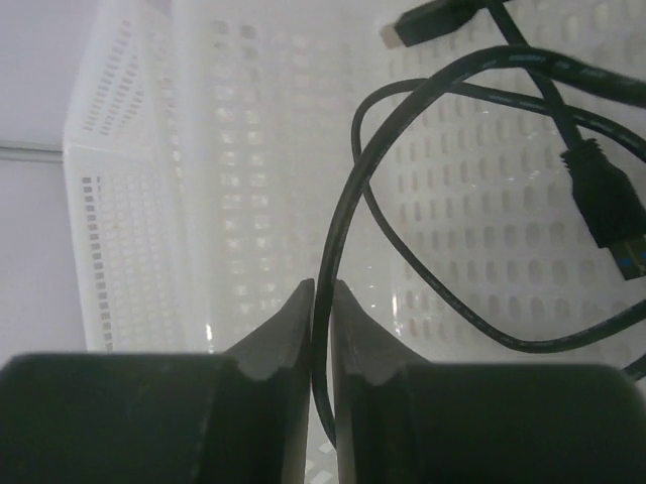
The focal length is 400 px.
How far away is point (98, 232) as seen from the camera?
0.416 m

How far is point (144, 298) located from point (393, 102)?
13.20 inches

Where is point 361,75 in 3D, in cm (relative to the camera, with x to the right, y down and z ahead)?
(2.1, -9.8, 22.4)

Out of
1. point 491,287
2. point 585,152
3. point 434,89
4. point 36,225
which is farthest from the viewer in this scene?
point 36,225

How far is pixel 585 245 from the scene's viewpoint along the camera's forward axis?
153 mm

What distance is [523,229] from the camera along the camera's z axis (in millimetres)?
171

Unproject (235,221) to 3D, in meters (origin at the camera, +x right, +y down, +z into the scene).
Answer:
(-0.042, -0.012, 0.188)

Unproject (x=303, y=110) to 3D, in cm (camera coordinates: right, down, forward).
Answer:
(-1.1, -7.3, 21.0)

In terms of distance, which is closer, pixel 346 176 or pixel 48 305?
pixel 346 176

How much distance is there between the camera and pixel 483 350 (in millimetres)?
188

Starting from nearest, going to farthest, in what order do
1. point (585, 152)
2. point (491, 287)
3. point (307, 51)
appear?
1. point (585, 152)
2. point (491, 287)
3. point (307, 51)

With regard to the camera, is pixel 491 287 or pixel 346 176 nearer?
pixel 491 287

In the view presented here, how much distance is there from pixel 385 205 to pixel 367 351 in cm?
15.3

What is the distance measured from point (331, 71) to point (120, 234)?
0.317m

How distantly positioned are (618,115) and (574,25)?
0.040 m

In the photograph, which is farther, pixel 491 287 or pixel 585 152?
pixel 491 287

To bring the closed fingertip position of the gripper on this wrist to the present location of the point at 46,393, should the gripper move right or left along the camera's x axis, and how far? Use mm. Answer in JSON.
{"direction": "left", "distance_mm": 22}

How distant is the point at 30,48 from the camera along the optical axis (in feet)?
1.173

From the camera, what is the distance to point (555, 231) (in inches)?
6.35

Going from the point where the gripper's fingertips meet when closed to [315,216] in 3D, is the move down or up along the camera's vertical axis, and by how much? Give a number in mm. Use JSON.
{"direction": "up", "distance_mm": 34}

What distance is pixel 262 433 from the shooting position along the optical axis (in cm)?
5.7

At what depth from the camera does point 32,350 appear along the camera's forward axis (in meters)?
0.728

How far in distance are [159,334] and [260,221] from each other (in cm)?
28.4

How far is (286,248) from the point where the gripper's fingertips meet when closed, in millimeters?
56

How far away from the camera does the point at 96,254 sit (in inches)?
16.13

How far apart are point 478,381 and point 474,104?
18.0 cm

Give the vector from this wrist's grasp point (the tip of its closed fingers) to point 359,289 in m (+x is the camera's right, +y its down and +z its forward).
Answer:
(0.021, 0.006, 0.071)
